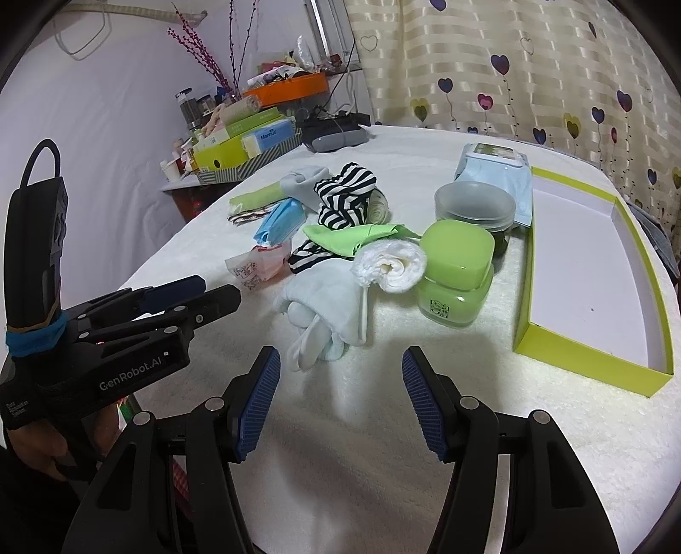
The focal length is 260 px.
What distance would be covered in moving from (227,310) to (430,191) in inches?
11.15

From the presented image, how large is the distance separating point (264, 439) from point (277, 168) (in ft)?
1.70

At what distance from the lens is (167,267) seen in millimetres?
329

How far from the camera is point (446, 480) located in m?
0.10

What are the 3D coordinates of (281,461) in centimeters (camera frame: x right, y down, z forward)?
(-3.4, 10.6, 13.1)

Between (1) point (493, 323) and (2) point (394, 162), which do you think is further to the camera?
(2) point (394, 162)

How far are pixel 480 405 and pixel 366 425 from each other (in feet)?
0.28

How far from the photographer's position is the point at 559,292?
162mm

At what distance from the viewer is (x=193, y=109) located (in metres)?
0.86

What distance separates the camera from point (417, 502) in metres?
0.10

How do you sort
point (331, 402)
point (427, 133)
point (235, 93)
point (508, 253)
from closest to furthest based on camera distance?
point (331, 402) < point (508, 253) < point (427, 133) < point (235, 93)

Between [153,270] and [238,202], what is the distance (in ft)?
0.57

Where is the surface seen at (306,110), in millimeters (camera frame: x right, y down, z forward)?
(-110, -606, 755)

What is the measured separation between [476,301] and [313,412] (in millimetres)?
124

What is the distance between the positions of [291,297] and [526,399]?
164 mm

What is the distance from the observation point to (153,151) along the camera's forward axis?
0.82m

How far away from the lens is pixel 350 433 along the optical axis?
0.453 feet

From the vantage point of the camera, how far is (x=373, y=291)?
0.21 meters

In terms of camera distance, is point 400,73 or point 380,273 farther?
point 400,73

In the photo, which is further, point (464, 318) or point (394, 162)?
point (394, 162)

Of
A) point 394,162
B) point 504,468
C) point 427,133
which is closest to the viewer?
point 504,468

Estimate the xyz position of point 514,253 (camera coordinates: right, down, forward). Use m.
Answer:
(0.166, -0.031, 0.207)

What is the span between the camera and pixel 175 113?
2.676ft
